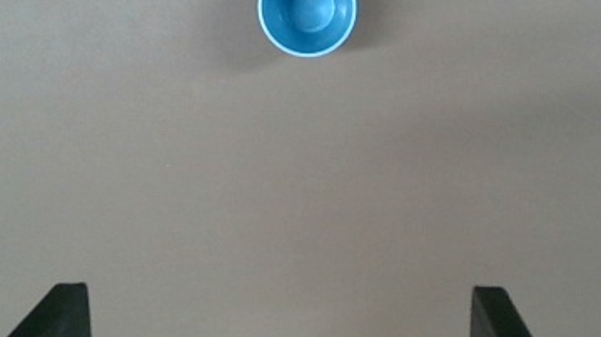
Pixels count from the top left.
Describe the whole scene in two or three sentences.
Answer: A plain greyish-beige surface fills most of the view, seen from above. A small round blue container, like a cup or bowl, sits at the top and is partly cut off by the edge of the photo. Two dark gripper fingertips show at the bottom left and bottom right.
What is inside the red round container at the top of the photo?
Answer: The container is blue, and looks empty.
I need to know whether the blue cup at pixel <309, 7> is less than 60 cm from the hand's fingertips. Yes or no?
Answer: Yes
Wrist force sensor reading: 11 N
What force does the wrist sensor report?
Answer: The wrist sensor reports a force of 11 N.
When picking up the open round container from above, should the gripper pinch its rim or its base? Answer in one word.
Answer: Rim
